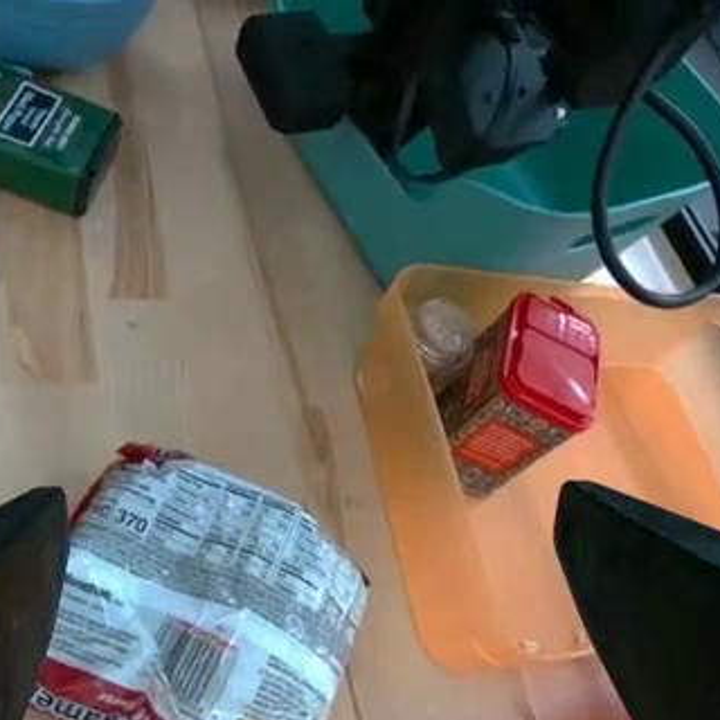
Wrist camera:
forward gripper travel left to the ramen packet at (185, 631)	119 mm
planar fingertip move to the ramen packet at (185, 631)	left by 38 mm, then down by 113 mm
